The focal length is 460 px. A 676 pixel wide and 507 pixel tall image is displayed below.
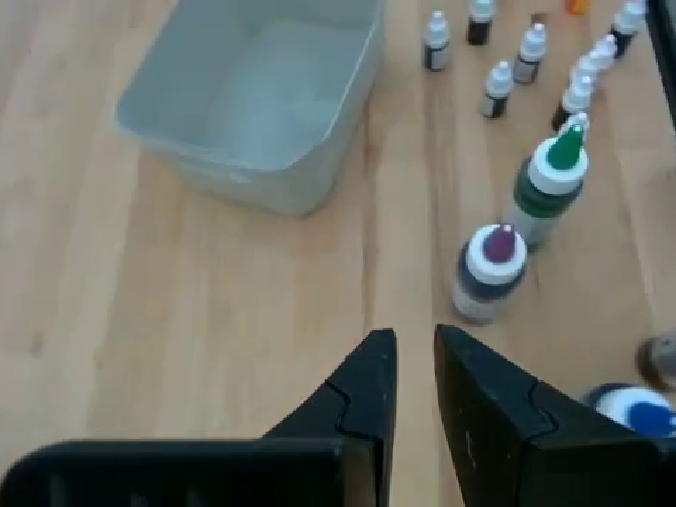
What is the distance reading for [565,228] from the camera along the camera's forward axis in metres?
0.32

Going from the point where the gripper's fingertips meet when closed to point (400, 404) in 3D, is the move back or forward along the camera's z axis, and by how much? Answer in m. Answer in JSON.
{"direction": "forward", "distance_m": 0.185}

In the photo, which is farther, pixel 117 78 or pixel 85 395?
pixel 117 78

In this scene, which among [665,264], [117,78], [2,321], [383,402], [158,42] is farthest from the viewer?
[117,78]

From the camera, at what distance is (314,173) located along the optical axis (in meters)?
0.30

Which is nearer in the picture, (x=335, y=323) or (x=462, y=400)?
(x=462, y=400)

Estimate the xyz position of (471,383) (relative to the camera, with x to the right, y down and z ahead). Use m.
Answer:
(0.023, 0.022, 0.077)

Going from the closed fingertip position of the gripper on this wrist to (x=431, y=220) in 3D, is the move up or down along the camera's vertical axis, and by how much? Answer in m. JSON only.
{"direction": "up", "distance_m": 0.045}

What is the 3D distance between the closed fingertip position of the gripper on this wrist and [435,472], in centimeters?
20.9

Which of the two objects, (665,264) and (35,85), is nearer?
(665,264)

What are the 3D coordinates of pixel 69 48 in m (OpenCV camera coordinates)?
(-0.254, -0.195, 0.450)

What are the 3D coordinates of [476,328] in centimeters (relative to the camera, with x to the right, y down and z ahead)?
(9.4, 5.1, 30.3)

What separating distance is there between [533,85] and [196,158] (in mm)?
268

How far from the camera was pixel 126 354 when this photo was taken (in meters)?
0.34

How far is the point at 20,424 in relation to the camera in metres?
0.33

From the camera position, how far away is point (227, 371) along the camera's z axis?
32.0 cm

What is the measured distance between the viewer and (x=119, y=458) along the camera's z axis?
37 millimetres

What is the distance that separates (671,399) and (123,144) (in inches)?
17.78

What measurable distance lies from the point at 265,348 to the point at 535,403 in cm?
27.1

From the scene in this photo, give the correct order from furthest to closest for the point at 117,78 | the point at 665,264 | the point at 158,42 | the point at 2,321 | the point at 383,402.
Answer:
the point at 117,78 > the point at 2,321 > the point at 158,42 > the point at 665,264 > the point at 383,402

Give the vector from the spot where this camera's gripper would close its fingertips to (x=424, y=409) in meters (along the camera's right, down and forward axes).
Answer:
(0.039, 0.080, 0.182)

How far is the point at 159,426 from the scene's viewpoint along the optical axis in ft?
1.03

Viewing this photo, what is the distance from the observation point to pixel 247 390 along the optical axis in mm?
313

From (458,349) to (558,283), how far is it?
0.824 ft

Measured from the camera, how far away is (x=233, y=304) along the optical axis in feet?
1.10

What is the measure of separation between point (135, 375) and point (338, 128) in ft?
0.73

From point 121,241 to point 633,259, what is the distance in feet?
1.24
